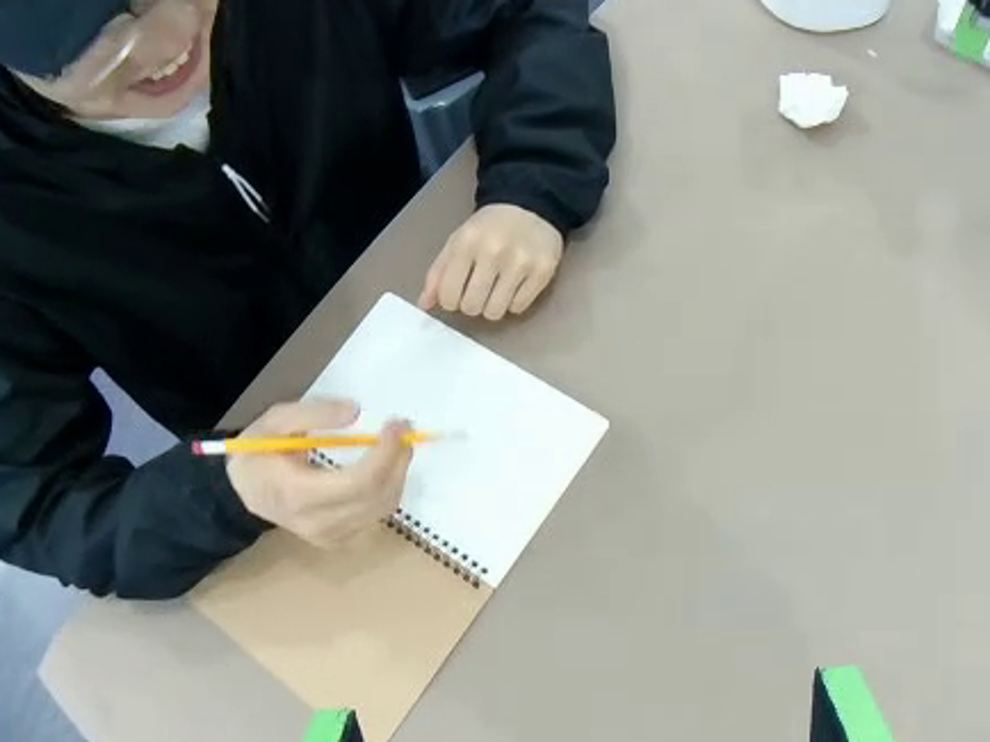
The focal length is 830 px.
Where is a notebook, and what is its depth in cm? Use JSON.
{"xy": [359, 624], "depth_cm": 55.6}
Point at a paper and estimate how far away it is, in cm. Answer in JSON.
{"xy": [815, 99], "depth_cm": 62.4}
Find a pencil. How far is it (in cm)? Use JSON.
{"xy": [286, 446], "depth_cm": 48.1}
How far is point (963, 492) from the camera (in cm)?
51.4
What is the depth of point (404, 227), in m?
0.652
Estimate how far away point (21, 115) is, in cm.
45.2
